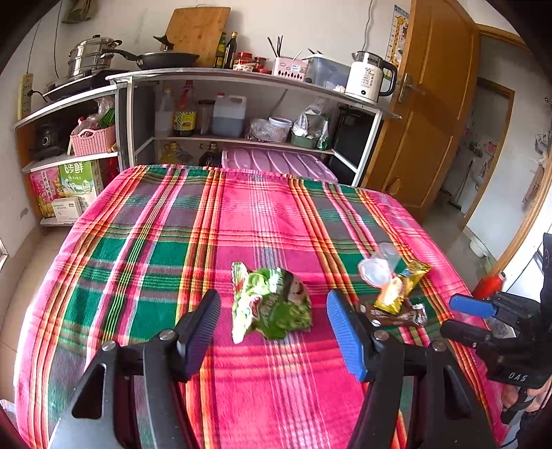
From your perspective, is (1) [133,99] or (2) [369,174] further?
(2) [369,174]

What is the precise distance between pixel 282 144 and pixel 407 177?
0.793 metres

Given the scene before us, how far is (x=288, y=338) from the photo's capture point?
15.6 centimetres

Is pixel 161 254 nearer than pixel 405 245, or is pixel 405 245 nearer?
pixel 161 254

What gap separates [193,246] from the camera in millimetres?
211

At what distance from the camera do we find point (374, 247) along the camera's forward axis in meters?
0.273

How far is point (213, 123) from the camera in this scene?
2.974 feet

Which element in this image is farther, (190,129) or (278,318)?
(190,129)

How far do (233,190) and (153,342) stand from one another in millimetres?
277

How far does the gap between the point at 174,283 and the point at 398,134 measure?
1183 mm

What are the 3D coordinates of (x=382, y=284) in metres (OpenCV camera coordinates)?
(0.128, 0.055, 0.220)

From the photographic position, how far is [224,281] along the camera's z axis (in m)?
0.188

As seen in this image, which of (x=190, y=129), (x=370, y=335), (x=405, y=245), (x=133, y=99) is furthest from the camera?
(x=190, y=129)

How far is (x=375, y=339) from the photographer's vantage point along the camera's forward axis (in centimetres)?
7.0

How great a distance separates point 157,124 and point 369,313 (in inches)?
42.47

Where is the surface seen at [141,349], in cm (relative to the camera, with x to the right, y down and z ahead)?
(-5.2, 4.4, 6.3)

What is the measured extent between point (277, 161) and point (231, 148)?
0.259 metres

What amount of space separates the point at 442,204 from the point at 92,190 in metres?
3.691

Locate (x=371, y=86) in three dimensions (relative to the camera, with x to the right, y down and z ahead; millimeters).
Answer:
(397, -610, 629)

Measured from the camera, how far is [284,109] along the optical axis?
1.054 meters

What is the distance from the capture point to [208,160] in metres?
1.038

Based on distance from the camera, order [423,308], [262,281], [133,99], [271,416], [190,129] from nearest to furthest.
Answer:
[271,416]
[262,281]
[423,308]
[133,99]
[190,129]

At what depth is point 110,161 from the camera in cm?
75.7
